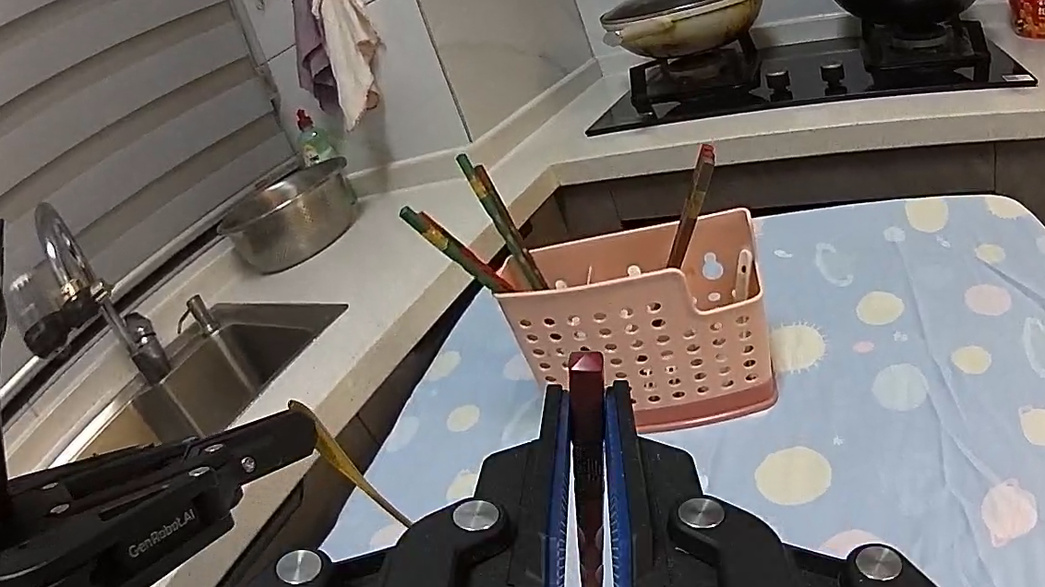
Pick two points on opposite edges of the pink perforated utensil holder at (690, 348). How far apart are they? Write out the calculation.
True span ≈ 17.8 cm
Opposite edges: (524, 355), (764, 307)
Span in pixels = √((764 - 524)² + (355 - 307)²) = 245 px
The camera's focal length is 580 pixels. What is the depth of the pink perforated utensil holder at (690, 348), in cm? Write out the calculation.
Depth = focal length · true span / span in pixels = 580 · 17.8 / 245 = 42.1 cm
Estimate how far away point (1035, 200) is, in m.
0.635
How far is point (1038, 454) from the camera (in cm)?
28.4
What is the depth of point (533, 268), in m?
0.437
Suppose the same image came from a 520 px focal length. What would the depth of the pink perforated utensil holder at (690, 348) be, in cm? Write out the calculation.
Depth = focal length · true span / span in pixels = 520 · 17.8 / 245 = 37.8 cm
